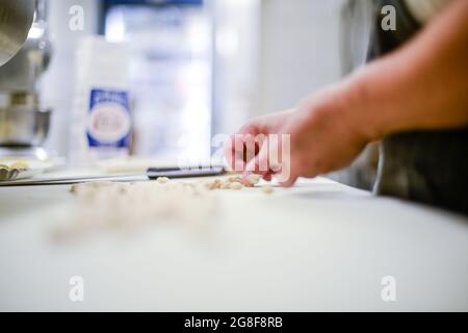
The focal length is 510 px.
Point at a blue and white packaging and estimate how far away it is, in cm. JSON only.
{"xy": [101, 102], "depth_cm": 86.7}
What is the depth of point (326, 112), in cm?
41.2
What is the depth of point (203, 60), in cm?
124.7
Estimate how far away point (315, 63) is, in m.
0.833
